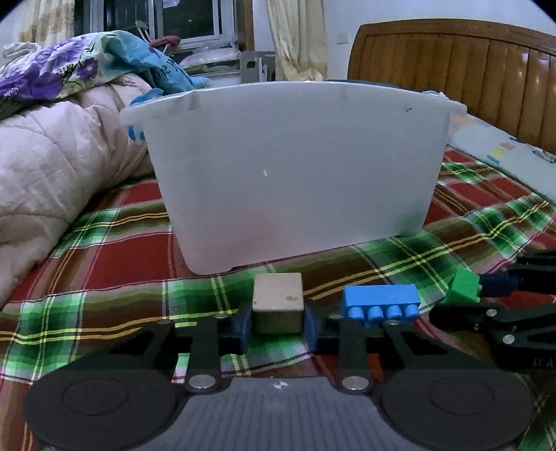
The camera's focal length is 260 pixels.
What's the z-distance of the surface at (309, 356) from the camera? Use millimeters. Number only. 142
What's the z-distance of the surface at (353, 360) from the camera? Use millimeters. Number only. 71
What's the z-distance of the surface at (340, 340) from the camera? Use millimeters. Number only. 86
What's the z-distance of the surface at (399, 80) from the camera? Use millimeters. Number only. 998
What's the z-distance of the surface at (79, 333) from the camera? Use millimeters. Number only. 144
What's the z-distance of the surface at (252, 201) from the camera? Use millimeters. Number only. 172
Estimate depth: the surface at (351, 86). Use millimeters. Number only. 128
